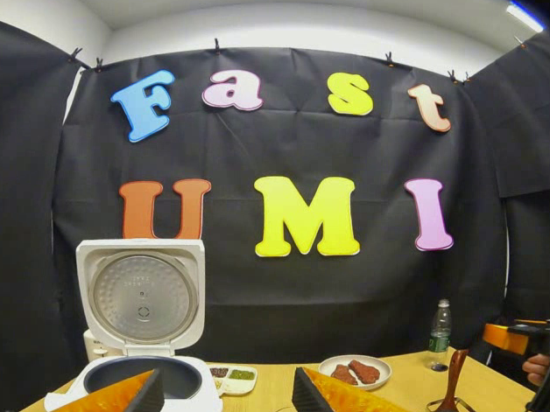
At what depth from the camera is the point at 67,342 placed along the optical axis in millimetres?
655

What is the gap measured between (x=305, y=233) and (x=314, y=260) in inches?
4.59

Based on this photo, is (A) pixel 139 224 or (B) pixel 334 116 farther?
(B) pixel 334 116

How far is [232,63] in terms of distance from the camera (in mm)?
1130

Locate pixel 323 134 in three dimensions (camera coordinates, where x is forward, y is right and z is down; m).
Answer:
(1.095, 0.200, -0.334)

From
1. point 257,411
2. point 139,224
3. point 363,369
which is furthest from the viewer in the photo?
point 139,224

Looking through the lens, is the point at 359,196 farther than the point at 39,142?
Yes

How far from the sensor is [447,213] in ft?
3.48

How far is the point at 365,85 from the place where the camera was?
1174 mm

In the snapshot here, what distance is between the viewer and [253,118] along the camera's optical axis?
3.510 ft

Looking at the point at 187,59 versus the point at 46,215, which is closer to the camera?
the point at 46,215

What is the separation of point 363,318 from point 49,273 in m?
1.15

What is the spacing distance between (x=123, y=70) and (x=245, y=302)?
1289 mm

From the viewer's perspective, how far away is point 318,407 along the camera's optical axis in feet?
0.30

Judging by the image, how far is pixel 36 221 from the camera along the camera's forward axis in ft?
2.15

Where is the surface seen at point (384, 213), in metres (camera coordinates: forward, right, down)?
(1.049, 0.435, 0.022)

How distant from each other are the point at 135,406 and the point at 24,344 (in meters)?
0.88

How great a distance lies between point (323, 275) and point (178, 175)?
672 mm

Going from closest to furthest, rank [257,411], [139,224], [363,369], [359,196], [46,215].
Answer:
[257,411] → [363,369] → [46,215] → [139,224] → [359,196]

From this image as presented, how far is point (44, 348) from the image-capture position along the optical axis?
551 mm

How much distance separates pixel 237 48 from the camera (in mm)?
1146

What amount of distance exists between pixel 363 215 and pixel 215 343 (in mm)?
775

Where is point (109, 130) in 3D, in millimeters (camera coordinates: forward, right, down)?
(957, -645, -378)
